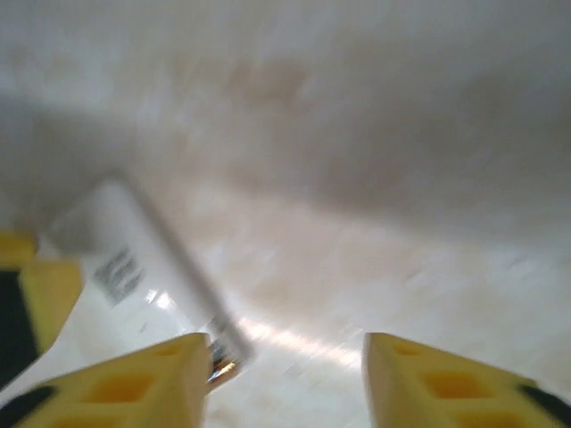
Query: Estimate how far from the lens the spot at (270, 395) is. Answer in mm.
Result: It's 199 mm away.
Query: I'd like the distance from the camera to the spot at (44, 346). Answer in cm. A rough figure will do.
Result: The spot at (44, 346) sits about 13 cm away.
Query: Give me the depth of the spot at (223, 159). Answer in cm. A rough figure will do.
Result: Close to 19 cm.
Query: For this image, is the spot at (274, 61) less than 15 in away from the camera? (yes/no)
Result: yes
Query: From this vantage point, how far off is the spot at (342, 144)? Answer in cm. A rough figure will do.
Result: Close to 18 cm.
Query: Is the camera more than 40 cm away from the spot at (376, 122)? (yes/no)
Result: no
